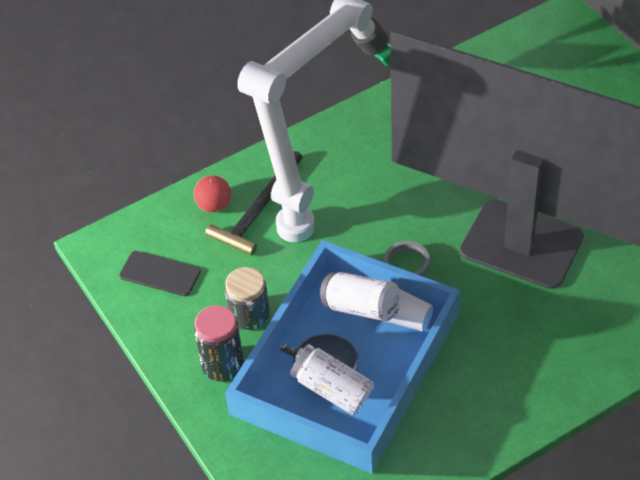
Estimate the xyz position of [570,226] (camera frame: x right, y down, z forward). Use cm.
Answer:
(51.6, -2.8, 298.9)

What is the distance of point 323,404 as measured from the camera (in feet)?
9.036

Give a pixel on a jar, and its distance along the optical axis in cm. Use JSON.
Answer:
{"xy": [361, 296], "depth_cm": 274.2}

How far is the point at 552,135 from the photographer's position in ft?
8.834

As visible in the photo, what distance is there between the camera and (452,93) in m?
2.736

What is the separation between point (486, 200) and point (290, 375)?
23.33 inches

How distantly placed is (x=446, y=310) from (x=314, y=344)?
0.863 ft

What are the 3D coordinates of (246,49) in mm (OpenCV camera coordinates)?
(-225, -582, 4437)

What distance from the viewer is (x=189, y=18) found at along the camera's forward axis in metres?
4.537

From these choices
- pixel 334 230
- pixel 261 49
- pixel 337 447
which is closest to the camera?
pixel 337 447

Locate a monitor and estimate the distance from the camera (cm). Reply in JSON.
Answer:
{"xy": [517, 154], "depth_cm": 275.9}

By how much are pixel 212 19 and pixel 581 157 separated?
2076 mm

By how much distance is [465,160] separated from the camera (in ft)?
9.387

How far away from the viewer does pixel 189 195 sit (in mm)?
3103

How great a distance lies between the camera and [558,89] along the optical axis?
8.524 feet

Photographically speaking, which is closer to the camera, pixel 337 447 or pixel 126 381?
pixel 337 447

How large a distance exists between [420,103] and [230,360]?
613 millimetres

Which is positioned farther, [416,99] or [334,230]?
[334,230]

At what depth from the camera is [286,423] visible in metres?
2.672
